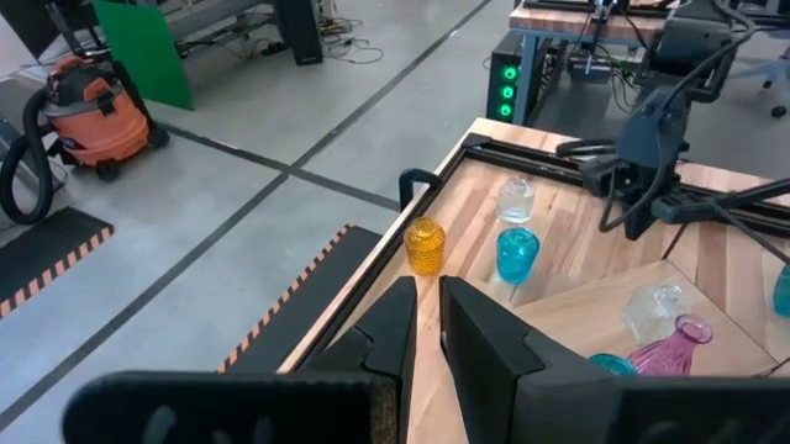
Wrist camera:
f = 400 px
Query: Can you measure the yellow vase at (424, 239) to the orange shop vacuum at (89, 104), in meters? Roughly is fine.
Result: 2.6
